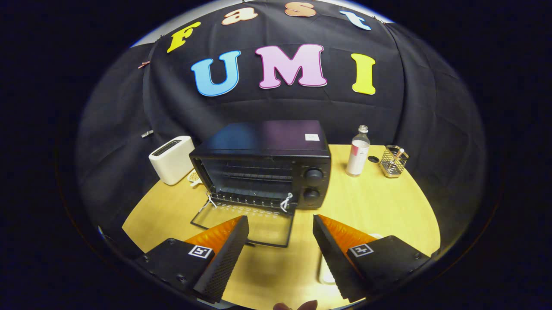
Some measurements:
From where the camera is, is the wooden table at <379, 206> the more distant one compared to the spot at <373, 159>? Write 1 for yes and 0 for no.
0
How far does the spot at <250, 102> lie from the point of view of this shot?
The spot at <250, 102> sits about 69.9 cm away.
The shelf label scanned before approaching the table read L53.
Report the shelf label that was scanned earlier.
L53
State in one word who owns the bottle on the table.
Unknown
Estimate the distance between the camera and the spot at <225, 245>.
Estimated at 7.8 cm.
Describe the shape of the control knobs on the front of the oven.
Round
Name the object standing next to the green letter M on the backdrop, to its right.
The letter M is pink, not green, and a yellow letter I is to its right.
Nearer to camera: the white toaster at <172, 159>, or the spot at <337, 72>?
That would be the white toaster at <172, 159>.
